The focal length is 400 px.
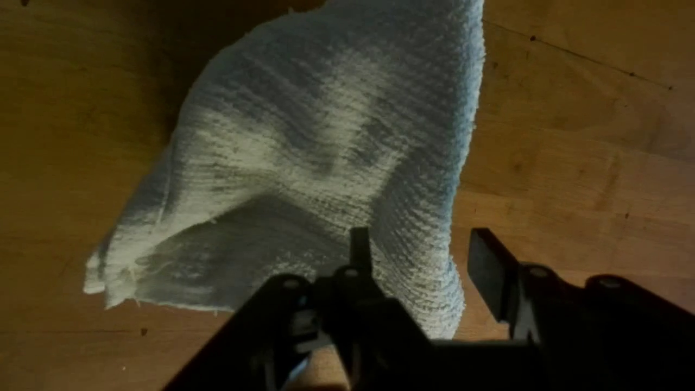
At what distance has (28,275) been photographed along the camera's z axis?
281mm

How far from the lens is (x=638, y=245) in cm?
51.3

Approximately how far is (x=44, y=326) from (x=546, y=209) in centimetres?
47.3

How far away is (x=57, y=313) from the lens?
11.57 inches

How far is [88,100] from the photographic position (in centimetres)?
26.9

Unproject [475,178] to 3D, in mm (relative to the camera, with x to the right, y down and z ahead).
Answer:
(125, -19, 396)

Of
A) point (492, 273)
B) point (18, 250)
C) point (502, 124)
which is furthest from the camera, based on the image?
point (502, 124)

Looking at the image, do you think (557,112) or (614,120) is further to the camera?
(614,120)

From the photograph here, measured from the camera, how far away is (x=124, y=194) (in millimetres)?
290

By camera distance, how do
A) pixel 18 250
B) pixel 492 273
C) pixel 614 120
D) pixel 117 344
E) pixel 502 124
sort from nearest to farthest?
pixel 492 273
pixel 18 250
pixel 117 344
pixel 502 124
pixel 614 120

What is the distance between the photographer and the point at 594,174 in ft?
1.484

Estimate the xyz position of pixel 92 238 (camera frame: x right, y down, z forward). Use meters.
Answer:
(-0.187, 0.030, 0.290)

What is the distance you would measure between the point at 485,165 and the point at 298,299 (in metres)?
0.328

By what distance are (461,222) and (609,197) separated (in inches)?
8.15

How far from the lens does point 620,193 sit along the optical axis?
47.5 centimetres

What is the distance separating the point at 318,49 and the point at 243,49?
0.105 feet

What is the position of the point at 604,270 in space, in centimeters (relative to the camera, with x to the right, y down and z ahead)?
(32.1, 9.2, 50.2)

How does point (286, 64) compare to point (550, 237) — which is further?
point (550, 237)

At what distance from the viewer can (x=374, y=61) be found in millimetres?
159

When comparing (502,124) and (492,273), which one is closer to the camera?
(492,273)

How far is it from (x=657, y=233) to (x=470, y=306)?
290 mm

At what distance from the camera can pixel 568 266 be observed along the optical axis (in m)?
0.476

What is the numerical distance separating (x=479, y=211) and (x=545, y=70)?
15.3 centimetres
